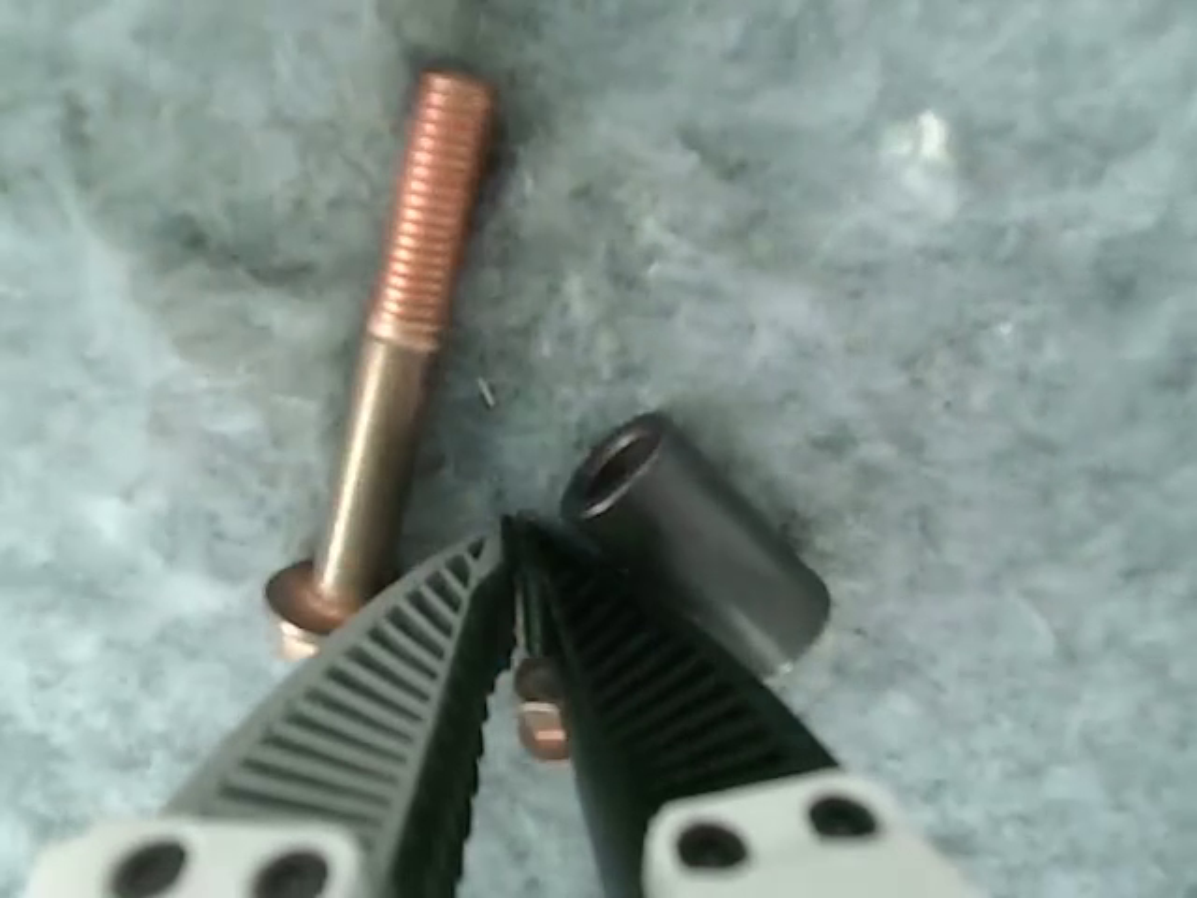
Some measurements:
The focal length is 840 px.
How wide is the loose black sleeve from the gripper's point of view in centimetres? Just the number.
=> 1.6
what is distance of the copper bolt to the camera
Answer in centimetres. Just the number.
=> 10.1
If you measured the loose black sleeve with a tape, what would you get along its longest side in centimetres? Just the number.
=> 3.8
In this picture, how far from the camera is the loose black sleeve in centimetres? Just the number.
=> 10.5
